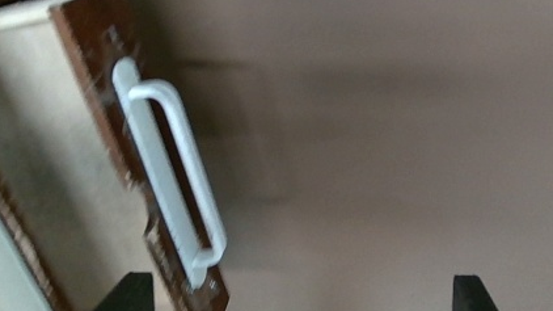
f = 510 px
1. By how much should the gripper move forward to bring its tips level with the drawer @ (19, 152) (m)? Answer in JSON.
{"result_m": 0.27}
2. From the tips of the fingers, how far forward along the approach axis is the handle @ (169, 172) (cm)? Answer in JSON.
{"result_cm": 25}
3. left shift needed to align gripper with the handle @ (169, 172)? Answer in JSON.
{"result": true}
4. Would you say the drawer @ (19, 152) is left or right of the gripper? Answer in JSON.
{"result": "left"}
